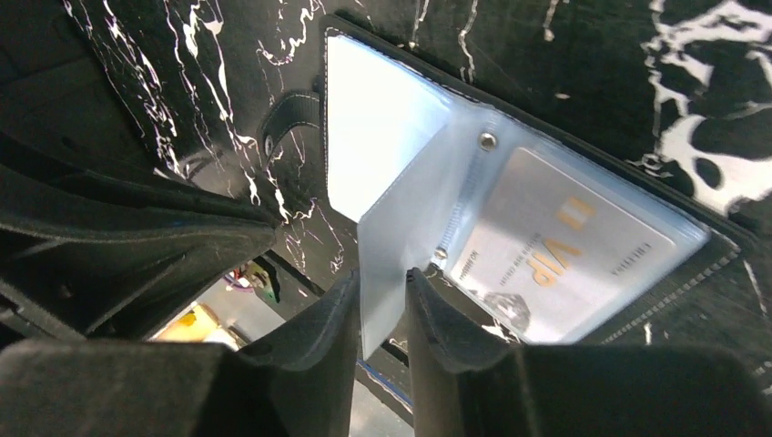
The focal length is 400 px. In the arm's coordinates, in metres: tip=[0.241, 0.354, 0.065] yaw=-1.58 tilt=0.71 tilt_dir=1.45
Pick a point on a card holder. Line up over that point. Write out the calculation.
Card holder: at (475, 193)
Spot straight below the gripper: (429, 227)
Offset right in the image ≈ 0.013 m
Offset up in the image ≈ 0.021 m
Image right, in the arm's axes = (cos(yaw), sin(yaw)) = (cos(-1.58), sin(-1.58)) = (-0.009, -1.000)
Image up, in the arm's axes = (-sin(yaw), cos(yaw)) = (1.000, -0.009)
Move = offset right × image right + offset up × image up = 0.013 × (-0.009, -1.000) + 0.021 × (1.000, -0.009) = (0.021, -0.013) m
Goal = tip + move = (0.241, 0.354) + (0.021, -0.013) = (0.262, 0.341) m
Length of the move = √(0.021² + (-0.013)²) = 0.025 m
Lined up already (within 0.02 m)? 0.025 ≥ 0.02, so no
